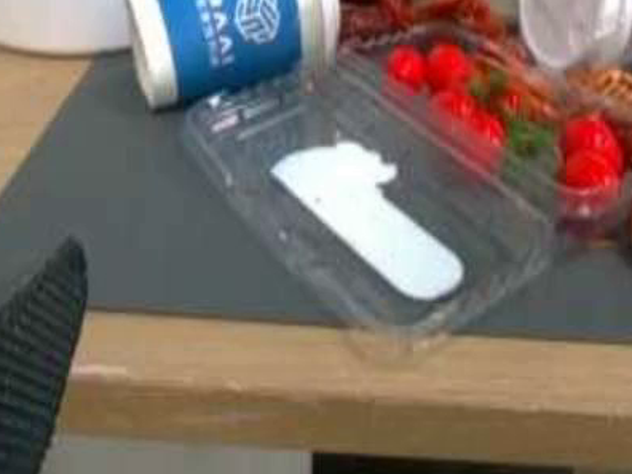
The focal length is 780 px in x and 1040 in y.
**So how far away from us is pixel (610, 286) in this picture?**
33.8 centimeters

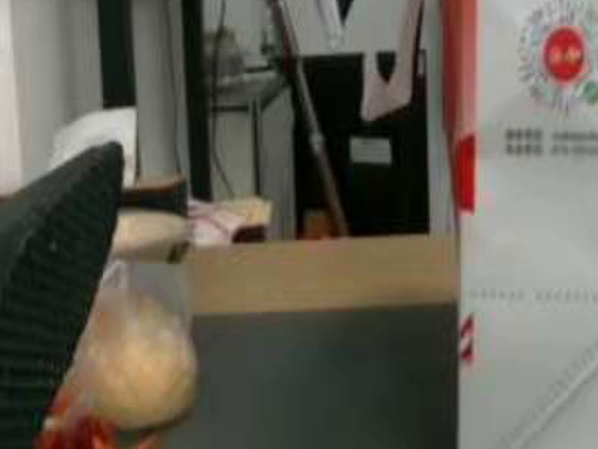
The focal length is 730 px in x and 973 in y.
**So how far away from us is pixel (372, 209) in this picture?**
290.9 centimeters

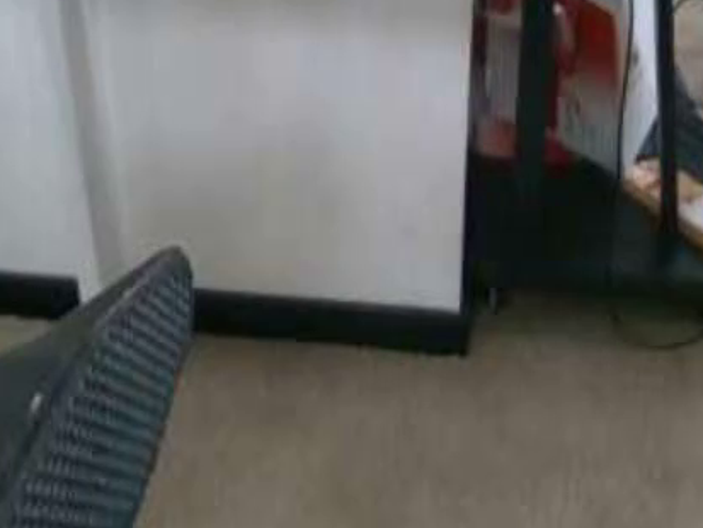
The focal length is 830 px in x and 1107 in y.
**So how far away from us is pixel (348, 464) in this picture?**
93.8 centimeters

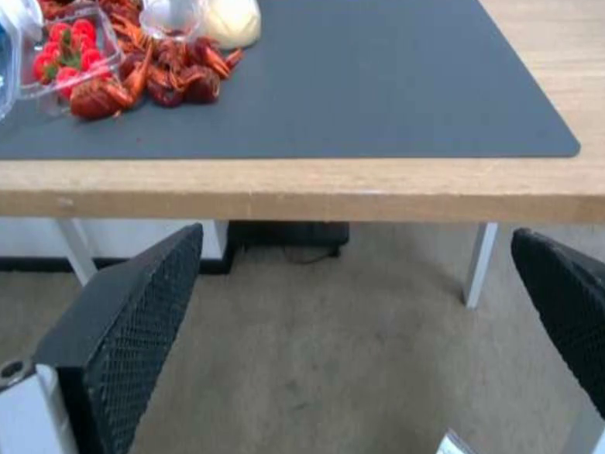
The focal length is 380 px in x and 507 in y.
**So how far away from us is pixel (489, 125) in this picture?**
29.0 centimeters

